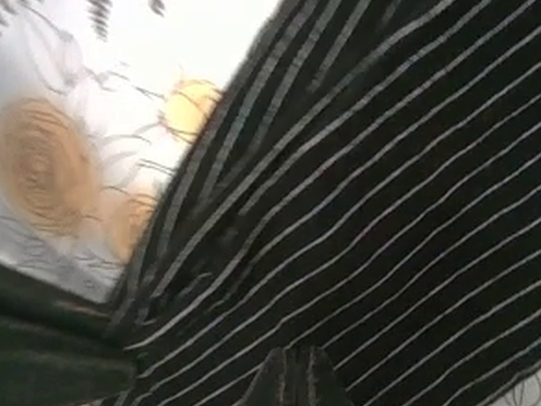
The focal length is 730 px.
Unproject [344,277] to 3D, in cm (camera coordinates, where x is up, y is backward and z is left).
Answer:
(-1.7, -16.6, -1.7)

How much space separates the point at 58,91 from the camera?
0.668 ft

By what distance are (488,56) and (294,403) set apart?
0.08 m

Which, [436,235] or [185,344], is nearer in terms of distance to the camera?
[436,235]

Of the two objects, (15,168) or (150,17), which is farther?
(15,168)

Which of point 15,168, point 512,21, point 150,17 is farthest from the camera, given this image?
point 15,168

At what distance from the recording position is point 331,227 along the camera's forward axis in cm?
16.4

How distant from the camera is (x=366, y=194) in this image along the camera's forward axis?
0.16 m

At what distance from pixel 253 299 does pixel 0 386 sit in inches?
2.39

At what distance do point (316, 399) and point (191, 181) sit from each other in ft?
0.27

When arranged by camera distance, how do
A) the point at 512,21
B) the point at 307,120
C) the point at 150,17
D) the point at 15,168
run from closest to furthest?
1. the point at 512,21
2. the point at 307,120
3. the point at 150,17
4. the point at 15,168

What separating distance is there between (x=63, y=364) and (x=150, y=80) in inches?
2.88

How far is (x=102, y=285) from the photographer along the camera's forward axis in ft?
0.70

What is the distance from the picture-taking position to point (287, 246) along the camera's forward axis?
17.0 centimetres

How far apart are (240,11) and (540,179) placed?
3.03 inches

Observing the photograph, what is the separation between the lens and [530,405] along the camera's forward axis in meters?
0.16

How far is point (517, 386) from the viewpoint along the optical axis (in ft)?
0.52

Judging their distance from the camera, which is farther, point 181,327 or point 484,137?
point 181,327

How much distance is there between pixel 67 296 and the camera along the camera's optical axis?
0.18m

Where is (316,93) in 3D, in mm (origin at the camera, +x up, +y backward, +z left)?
(23, -160, -10)

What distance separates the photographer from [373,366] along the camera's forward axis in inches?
6.60

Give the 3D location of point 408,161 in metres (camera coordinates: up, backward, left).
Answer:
(0.009, -0.154, -0.029)
